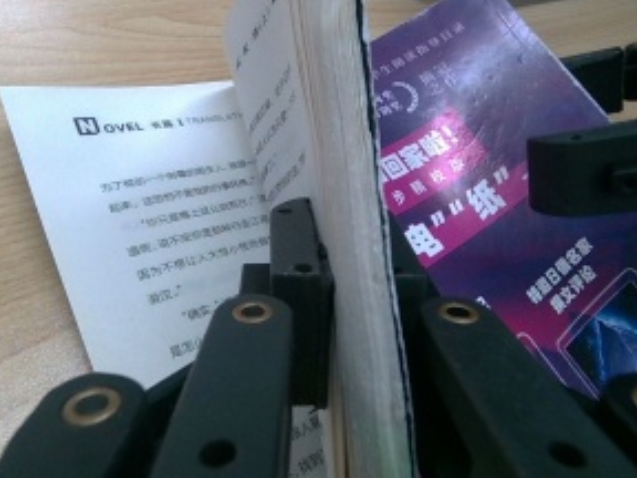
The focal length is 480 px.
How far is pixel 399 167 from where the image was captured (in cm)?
15.9

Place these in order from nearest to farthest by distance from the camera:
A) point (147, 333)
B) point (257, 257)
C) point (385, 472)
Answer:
point (385, 472) → point (147, 333) → point (257, 257)

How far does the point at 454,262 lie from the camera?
0.140 m

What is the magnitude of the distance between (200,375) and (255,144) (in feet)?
0.322

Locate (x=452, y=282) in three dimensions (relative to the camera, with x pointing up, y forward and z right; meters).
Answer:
(-0.012, 0.135, 0.037)

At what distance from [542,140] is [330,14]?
0.244 ft

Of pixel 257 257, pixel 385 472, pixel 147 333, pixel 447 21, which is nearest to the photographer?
pixel 385 472

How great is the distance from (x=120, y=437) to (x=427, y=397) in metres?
0.045

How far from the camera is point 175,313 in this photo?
0.391 ft

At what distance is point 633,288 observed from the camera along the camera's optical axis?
5.85 inches

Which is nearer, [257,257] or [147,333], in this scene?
[147,333]

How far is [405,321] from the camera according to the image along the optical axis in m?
0.080

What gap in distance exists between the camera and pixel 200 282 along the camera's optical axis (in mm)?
126

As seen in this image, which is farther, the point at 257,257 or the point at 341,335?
the point at 257,257

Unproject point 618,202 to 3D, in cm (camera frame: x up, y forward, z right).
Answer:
(1.0, 12.9, 7.9)

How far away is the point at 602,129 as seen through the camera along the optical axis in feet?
0.415

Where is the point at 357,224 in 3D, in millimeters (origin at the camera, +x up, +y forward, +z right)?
(2, 78, 6)

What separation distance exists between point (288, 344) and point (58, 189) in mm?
91

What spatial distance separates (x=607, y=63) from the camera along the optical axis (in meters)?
0.182

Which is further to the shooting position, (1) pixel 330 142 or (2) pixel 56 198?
(2) pixel 56 198

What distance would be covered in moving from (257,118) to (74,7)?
0.093 metres

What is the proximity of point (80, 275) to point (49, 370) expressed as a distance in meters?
0.024

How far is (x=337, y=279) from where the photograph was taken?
0.276 ft
